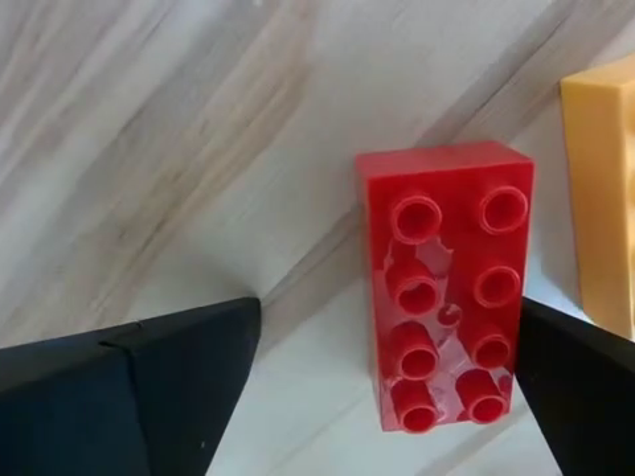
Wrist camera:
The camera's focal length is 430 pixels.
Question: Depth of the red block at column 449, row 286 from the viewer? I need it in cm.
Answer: The red block at column 449, row 286 is at a depth of 8.9 centimeters.

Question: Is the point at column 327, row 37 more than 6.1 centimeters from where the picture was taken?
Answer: yes

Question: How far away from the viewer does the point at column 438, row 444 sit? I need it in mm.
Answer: The point at column 438, row 444 lies at roughly 148 millimeters from the camera.

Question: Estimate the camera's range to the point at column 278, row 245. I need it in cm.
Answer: The range from the camera to the point at column 278, row 245 is 11.3 centimeters.

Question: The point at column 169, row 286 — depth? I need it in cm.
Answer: From where the picture was taken, the point at column 169, row 286 is about 11.7 centimeters away.

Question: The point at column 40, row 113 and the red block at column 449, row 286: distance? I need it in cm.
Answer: The segment joining the point at column 40, row 113 and the red block at column 449, row 286 has a length of 9.8 centimeters.

